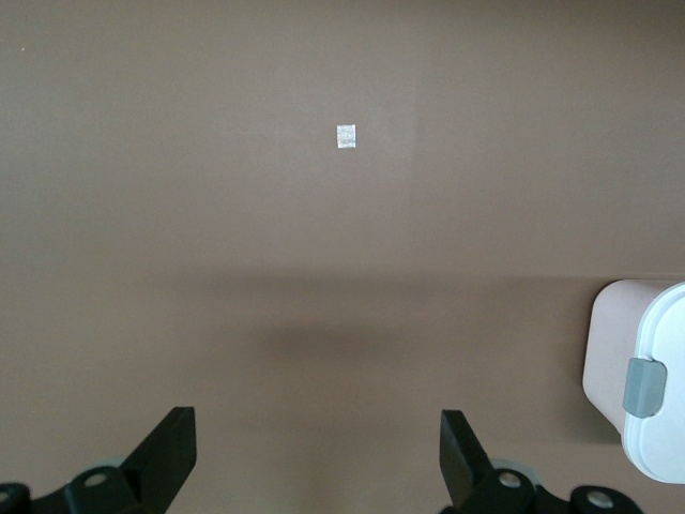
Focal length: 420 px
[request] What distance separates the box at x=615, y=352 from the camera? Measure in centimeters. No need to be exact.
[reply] That's 51 centimeters.
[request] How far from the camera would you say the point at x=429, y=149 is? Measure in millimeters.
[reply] About 544 millimeters.
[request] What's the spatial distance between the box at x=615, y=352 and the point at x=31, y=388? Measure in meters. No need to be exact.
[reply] Close to 0.80 meters.
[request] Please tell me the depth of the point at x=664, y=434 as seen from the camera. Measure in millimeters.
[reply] I'd say 467 millimeters.
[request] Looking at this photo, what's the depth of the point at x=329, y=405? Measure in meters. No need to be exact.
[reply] Depth: 0.61 meters.
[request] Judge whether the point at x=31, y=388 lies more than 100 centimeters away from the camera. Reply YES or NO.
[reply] NO
